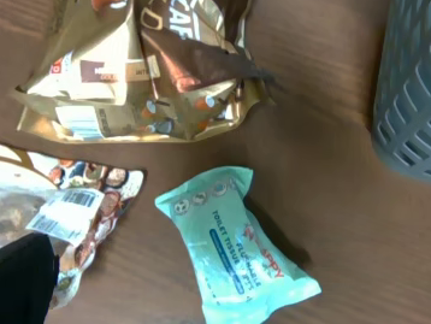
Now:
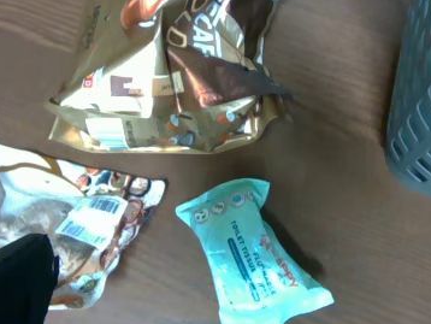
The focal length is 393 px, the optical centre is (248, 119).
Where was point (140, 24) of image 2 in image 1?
[111, 5]
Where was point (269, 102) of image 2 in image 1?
[250, 86]
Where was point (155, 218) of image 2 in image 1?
[134, 210]
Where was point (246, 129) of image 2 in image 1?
[227, 115]
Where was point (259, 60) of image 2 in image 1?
[240, 43]
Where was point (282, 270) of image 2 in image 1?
[267, 261]
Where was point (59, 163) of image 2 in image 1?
[30, 155]
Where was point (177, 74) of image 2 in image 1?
[152, 57]
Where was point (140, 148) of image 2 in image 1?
[116, 138]
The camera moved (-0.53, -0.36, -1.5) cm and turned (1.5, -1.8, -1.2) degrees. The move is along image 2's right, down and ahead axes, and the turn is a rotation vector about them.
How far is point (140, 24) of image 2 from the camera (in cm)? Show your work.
Match in image 1: (111, 5)
Lens distortion: small
Without the rotation = (111, 5) rotated by (-1.5, 1.8, 1.2) degrees = (128, 15)
Parallax in x = 128 - 140 = -12 px
Pixels from centre = 128 - 248 = -120 px
Depth = (focal length · move right - pixels from centre · move ahead) / parallax = (393 · (-0.53) - (-120) · (-1.5)) / (-12) = (-208.29 - 180) / (-12) = -388.29 / (-12) = 32.4 cm
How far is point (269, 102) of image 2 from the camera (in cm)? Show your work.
Match in image 1: (250, 86)
Lens distortion: small
Without the rotation = (250, 86) rotated by (-1.5, 1.8, 1.2) degrees = (263, 97)
Parallax in x = 263 - 269 = -6 px, too small to triangulate
Depth by eye ≈ 33.2 cm
